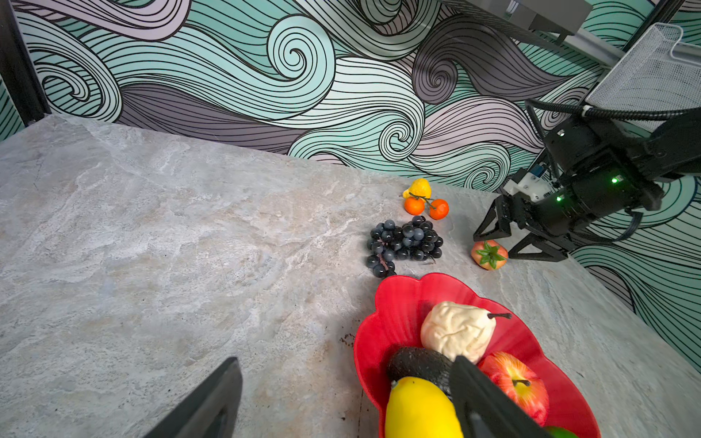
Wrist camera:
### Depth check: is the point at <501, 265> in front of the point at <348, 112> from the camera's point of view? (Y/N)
Y

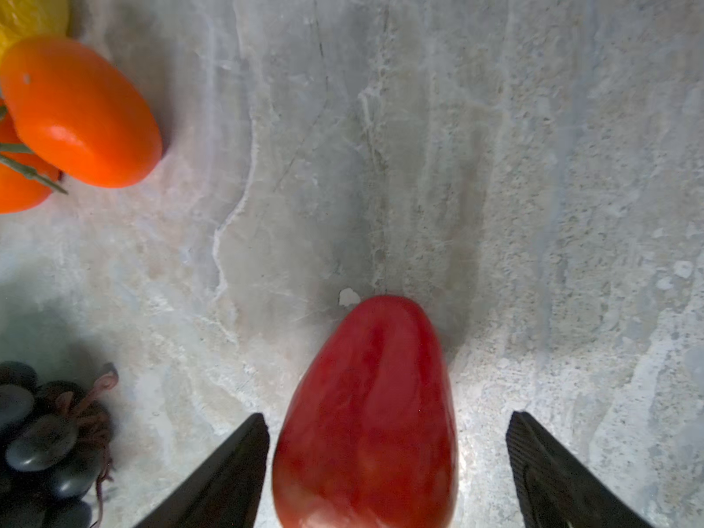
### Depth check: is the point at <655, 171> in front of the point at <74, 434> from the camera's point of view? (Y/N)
Y

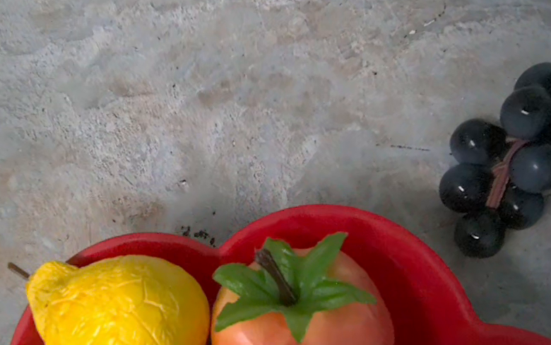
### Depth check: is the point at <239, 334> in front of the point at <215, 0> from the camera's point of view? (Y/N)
Y

